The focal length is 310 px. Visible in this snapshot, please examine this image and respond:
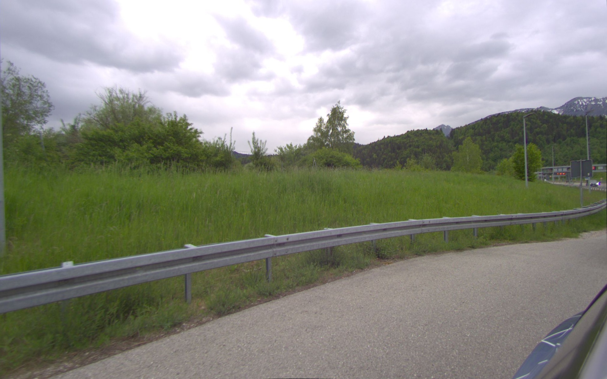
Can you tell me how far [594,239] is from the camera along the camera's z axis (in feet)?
29.6

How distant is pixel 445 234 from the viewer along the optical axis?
8289mm

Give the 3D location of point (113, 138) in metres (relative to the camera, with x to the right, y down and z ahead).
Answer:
(-7.18, -1.75, 12.13)

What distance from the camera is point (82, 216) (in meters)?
5.81

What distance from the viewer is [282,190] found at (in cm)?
1025

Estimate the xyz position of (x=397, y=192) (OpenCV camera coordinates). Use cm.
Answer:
(385, 26, 1230)

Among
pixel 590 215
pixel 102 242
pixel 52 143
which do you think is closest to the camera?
pixel 102 242

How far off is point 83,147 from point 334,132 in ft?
116

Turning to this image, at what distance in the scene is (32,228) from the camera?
5.38 m

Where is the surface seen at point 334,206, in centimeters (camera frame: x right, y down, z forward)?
(114, 62, 1004)

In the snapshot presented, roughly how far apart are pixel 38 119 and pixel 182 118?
5879 mm

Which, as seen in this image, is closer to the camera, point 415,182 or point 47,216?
point 47,216

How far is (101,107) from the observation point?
1418cm

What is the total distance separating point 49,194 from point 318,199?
6.43 meters

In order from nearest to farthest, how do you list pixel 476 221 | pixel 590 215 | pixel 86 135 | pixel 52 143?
1. pixel 476 221
2. pixel 52 143
3. pixel 86 135
4. pixel 590 215

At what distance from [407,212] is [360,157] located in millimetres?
17913

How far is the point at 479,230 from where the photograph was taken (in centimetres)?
893

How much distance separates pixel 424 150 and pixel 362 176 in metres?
29.6

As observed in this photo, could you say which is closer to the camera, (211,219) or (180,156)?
(211,219)

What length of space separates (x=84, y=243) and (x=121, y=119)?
1029 cm

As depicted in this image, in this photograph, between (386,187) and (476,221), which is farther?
(386,187)

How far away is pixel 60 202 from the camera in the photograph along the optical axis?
240 inches

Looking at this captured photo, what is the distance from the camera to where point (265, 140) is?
58.2ft
